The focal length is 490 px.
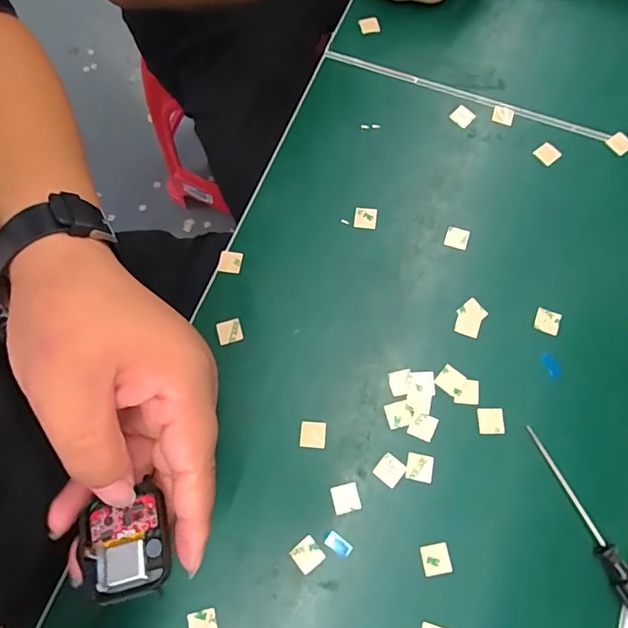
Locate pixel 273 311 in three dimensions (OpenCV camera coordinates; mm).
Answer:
(-28, -2, 334)

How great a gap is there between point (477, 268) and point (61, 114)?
0.954ft

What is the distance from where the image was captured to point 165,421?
20.5cm

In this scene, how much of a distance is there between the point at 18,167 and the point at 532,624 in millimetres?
391

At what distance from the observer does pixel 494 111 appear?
1.241ft

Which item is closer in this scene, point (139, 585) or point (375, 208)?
point (139, 585)

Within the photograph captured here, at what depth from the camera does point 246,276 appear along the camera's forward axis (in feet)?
1.122

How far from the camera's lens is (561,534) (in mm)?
282

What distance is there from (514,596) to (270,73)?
1.937 ft

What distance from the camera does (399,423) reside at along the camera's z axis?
1.007 ft

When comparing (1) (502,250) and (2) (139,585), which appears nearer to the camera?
(2) (139,585)

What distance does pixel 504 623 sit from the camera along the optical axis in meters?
0.269

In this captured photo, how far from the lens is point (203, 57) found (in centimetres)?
62.7

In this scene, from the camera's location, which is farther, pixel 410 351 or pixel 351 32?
pixel 351 32

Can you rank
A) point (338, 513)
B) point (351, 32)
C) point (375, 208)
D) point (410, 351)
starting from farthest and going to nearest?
point (351, 32) → point (375, 208) → point (410, 351) → point (338, 513)

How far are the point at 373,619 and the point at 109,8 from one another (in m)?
2.226

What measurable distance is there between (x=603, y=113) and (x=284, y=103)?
15.10 inches

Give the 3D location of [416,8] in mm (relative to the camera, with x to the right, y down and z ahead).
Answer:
(86, -258, 415)

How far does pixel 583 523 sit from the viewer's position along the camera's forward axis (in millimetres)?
285

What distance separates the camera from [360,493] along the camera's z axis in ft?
0.965

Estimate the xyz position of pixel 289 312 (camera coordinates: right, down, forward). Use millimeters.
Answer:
(-17, -1, 333)

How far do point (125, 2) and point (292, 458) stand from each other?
0.505m

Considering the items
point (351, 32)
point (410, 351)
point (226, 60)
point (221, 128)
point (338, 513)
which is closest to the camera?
point (338, 513)
